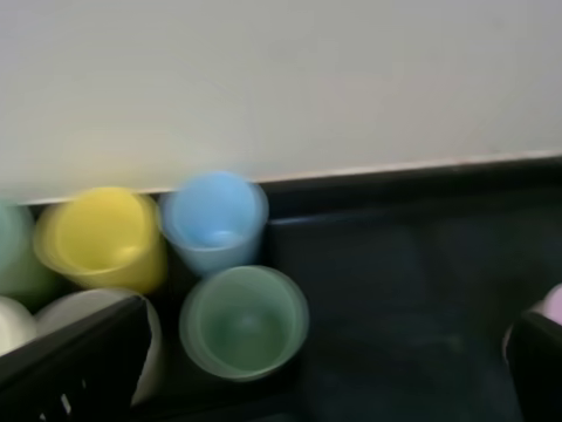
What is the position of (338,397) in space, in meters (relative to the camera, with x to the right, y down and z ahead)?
(0.048, 0.155, 0.310)

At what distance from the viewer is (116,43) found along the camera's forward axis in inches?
10.00

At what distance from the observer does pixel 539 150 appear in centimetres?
41.0

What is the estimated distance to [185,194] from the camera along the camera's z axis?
1.040ft

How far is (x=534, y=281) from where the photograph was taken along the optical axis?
385 millimetres

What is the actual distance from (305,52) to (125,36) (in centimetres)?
12.0

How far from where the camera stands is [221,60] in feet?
0.894

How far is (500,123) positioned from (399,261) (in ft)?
0.563

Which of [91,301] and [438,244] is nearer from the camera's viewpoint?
[91,301]

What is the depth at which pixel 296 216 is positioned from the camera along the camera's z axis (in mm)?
405

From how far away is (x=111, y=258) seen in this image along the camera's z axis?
0.321m

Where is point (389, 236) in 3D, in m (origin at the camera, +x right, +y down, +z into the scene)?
(0.118, 0.027, 0.405)

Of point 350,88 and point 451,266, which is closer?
point 350,88

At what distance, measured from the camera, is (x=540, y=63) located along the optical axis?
31.1cm

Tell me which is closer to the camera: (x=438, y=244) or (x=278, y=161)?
(x=278, y=161)

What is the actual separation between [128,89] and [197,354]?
19.1 cm

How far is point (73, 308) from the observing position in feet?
0.867

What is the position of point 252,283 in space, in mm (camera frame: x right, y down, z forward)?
(-21, 54, 285)

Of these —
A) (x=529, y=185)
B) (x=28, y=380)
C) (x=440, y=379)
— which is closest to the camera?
(x=28, y=380)

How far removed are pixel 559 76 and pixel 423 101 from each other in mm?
130

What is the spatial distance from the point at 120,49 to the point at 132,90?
0.105 ft

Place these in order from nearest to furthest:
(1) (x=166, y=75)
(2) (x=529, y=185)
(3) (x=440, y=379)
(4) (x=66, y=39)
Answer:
(4) (x=66, y=39), (1) (x=166, y=75), (3) (x=440, y=379), (2) (x=529, y=185)
